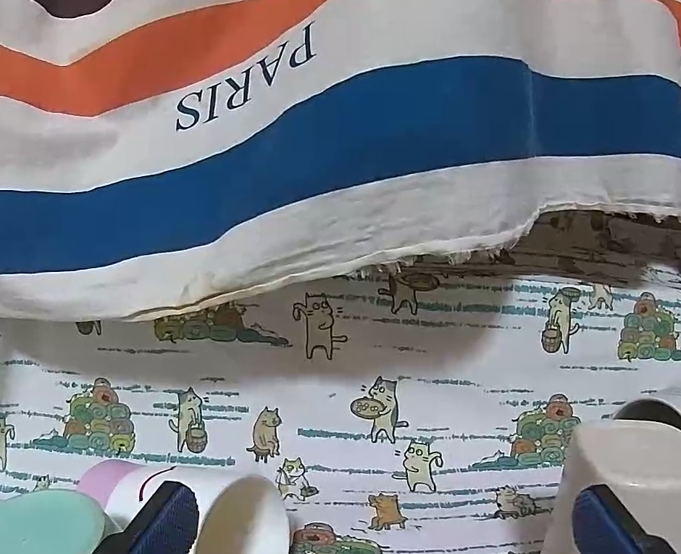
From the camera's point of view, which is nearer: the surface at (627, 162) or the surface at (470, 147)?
The surface at (470, 147).
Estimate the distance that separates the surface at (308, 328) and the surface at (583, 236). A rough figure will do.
36 centimeters.
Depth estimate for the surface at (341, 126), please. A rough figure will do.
23 centimeters.
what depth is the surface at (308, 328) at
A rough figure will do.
34 centimeters.
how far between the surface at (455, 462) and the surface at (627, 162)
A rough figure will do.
27 centimeters.
